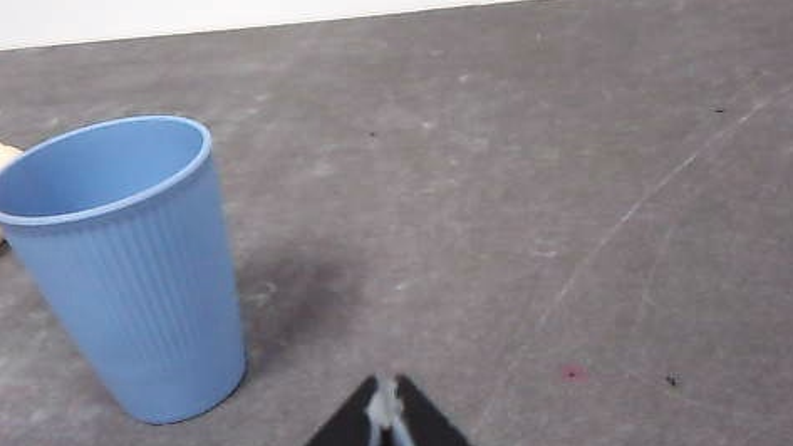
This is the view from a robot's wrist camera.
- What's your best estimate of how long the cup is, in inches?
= 4.9
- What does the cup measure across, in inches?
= 2.8
